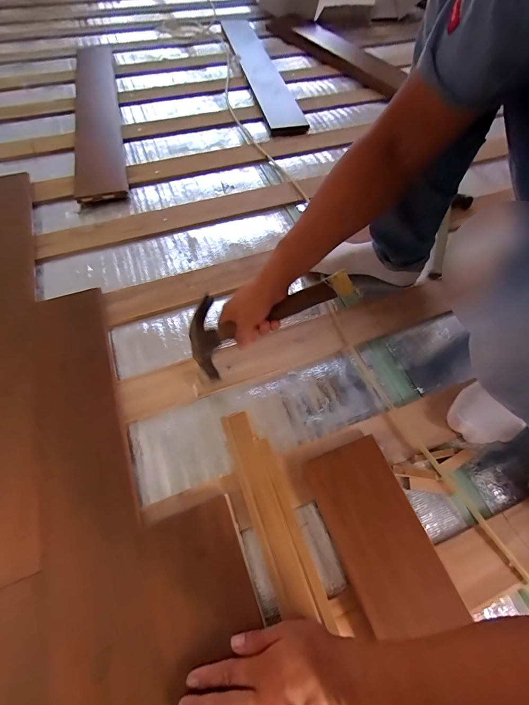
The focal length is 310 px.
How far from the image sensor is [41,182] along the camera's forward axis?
78.3 centimetres

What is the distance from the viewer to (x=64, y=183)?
0.802m

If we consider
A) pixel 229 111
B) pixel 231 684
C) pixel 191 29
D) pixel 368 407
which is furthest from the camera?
pixel 191 29

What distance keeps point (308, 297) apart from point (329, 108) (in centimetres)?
91.8

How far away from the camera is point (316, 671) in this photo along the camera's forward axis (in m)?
0.315

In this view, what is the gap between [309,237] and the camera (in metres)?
0.438

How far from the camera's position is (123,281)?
2.145 feet

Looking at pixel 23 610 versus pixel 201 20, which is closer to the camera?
pixel 23 610

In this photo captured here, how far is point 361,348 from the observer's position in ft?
1.926

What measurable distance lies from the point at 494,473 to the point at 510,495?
0.034m

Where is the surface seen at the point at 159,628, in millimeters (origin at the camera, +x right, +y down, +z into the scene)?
(-128, 337, 379)

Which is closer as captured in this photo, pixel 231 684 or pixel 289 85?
pixel 231 684

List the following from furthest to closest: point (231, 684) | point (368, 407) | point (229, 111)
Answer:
point (229, 111)
point (368, 407)
point (231, 684)

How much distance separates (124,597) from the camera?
40.0 centimetres

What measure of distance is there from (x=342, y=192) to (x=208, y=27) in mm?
1529

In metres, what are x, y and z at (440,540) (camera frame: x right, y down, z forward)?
(0.249, 0.266, 0.441)

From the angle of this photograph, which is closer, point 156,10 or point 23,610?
point 23,610

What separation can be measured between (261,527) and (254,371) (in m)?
0.243

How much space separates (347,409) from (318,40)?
168.0 centimetres

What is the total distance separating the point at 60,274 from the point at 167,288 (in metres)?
0.232

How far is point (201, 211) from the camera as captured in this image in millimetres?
759

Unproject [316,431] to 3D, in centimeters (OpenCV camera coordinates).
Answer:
(8.5, 13.0, 50.9)

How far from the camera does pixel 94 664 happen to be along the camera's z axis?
34.8 centimetres
